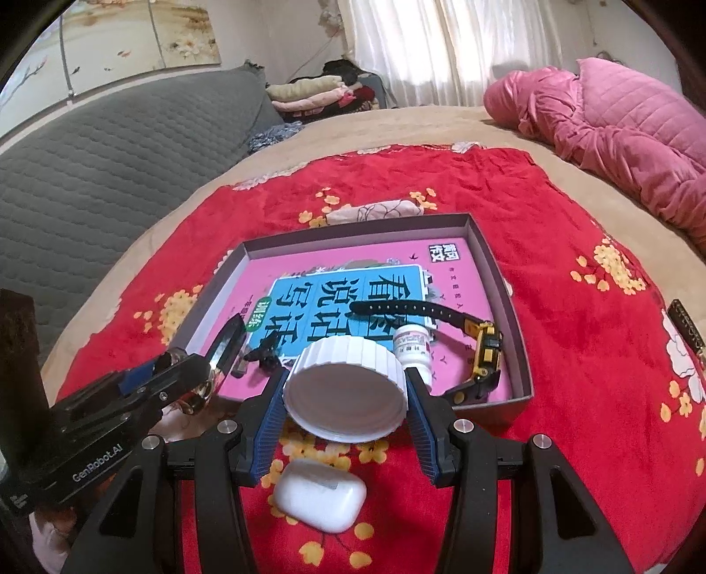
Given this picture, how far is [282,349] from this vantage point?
0.236 metres

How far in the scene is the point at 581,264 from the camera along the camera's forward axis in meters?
0.225

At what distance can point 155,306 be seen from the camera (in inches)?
12.98

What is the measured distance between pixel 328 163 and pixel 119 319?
55.2 cm

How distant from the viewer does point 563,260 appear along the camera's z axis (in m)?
0.237

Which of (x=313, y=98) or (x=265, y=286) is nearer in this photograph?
(x=265, y=286)

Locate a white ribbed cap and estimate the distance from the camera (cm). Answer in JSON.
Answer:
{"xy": [346, 393], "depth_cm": 9.8}

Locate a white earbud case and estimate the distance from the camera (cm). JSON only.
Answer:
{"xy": [319, 496], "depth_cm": 13.5}

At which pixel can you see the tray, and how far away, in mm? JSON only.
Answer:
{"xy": [495, 275], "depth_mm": 211}

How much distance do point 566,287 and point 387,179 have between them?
357mm

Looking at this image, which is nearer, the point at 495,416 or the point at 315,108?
the point at 495,416

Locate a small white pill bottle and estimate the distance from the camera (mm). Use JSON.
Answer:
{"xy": [413, 341], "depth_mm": 178}

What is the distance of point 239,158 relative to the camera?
112.0cm

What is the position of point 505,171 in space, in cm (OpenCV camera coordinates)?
(29.8, -24.9, 40.8)

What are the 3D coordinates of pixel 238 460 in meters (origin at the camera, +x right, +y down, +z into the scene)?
(-0.031, 0.045, 0.064)

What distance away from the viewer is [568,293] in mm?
202

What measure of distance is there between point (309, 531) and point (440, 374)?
0.469 ft

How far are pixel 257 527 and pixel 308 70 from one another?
2876mm

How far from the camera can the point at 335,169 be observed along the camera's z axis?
1.830 ft

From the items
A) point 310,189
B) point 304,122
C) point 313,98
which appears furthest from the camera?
point 304,122

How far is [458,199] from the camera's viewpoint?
0.374 m
